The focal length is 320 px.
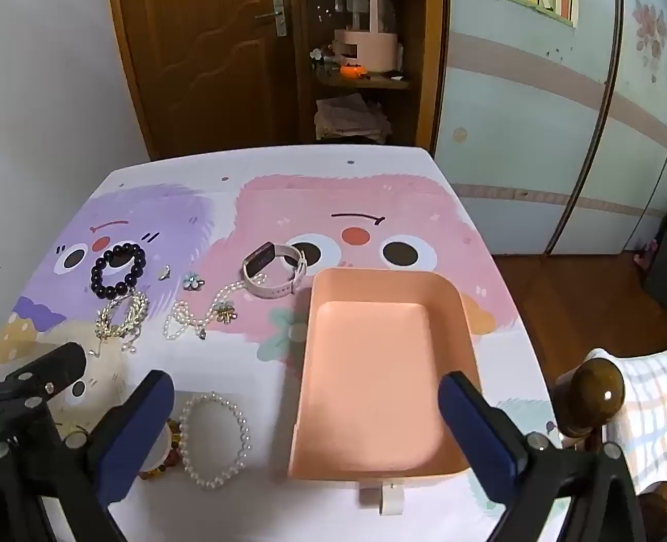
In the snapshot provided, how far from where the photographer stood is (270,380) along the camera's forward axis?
25.0 centimetres

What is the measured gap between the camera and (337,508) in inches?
6.98

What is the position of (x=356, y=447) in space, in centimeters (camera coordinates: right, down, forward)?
(2.0, 13.2, 21.0)

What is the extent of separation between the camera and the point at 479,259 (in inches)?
14.17

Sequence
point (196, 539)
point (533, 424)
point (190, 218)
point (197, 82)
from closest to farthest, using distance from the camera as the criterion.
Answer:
point (196, 539)
point (533, 424)
point (190, 218)
point (197, 82)

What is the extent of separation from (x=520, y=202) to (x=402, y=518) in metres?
1.29

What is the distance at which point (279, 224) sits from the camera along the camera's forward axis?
39.8 cm

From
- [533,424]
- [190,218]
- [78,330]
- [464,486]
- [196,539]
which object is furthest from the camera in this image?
[190,218]

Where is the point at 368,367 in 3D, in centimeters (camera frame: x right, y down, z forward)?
(3.0, 8.2, 25.8)

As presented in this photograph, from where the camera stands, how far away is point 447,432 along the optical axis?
21.4 cm

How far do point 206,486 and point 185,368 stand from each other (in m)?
0.11

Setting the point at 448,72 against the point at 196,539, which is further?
the point at 448,72

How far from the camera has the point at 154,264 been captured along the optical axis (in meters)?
0.35

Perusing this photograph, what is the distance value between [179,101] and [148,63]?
285 millimetres

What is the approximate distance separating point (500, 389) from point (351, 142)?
3.735 feet

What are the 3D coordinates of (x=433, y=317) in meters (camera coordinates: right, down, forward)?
(0.097, 0.045, 0.293)

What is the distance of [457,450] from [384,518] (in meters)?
0.07

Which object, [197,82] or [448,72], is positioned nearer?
[448,72]

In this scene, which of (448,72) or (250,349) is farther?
(448,72)

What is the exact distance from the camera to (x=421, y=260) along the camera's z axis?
356 millimetres

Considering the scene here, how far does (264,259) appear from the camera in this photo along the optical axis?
33.6 centimetres

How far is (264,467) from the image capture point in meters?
0.20

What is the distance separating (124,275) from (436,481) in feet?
1.30
